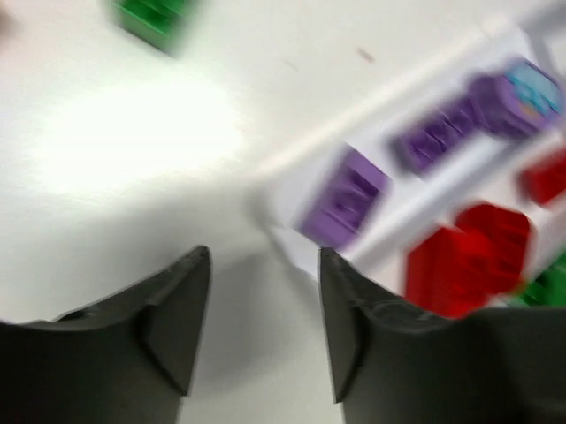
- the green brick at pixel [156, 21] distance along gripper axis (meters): 0.104
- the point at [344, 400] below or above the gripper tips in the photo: below
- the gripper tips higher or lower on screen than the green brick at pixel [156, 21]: lower
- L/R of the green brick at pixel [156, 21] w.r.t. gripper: left
